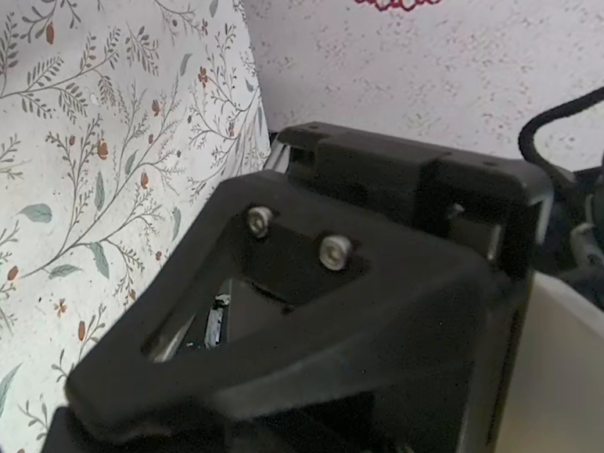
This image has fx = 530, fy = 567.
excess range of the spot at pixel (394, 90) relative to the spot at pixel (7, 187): 45.0 centimeters
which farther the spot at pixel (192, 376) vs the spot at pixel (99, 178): The spot at pixel (99, 178)
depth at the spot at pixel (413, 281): 11.2 centimeters
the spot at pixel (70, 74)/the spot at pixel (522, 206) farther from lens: The spot at pixel (70, 74)
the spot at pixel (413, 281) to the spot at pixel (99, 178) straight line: 25.4 centimeters
